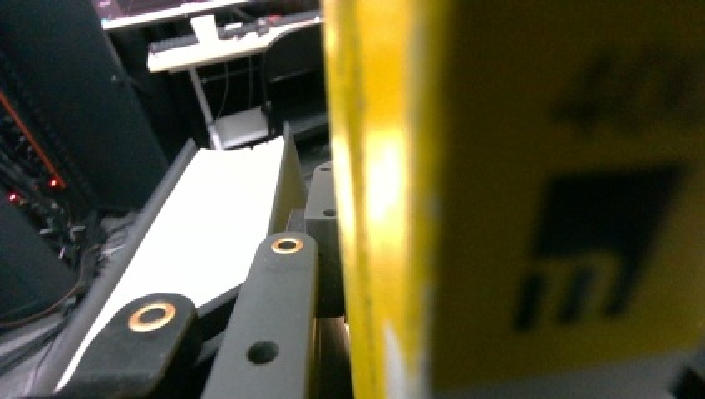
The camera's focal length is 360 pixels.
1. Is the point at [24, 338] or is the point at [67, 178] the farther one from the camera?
point at [67, 178]
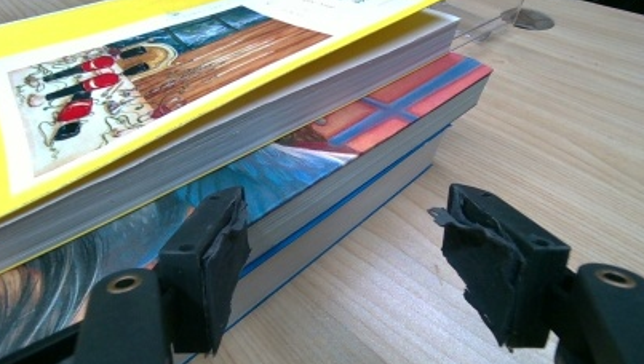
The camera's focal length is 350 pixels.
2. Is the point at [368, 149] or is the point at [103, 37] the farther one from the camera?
point at [103, 37]
